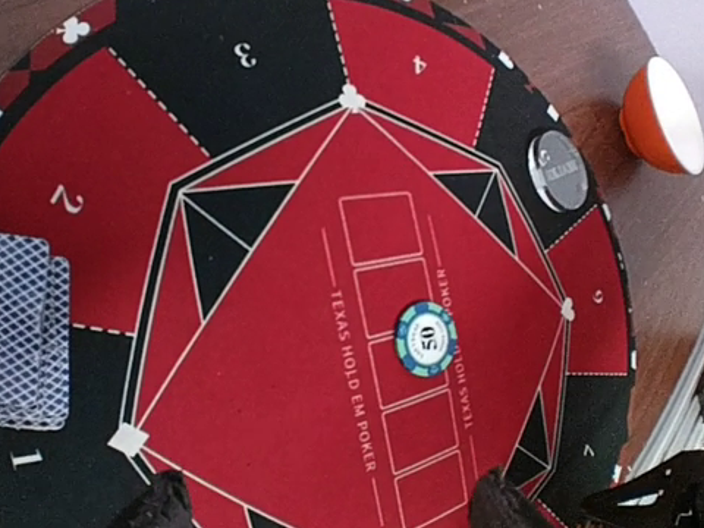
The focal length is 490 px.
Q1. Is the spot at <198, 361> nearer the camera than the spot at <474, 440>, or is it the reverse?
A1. the spot at <198, 361>

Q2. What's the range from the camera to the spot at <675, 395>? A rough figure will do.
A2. approximately 411 millimeters

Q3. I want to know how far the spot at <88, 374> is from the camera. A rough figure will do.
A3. approximately 180 millimeters

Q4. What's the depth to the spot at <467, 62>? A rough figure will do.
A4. approximately 317 millimeters

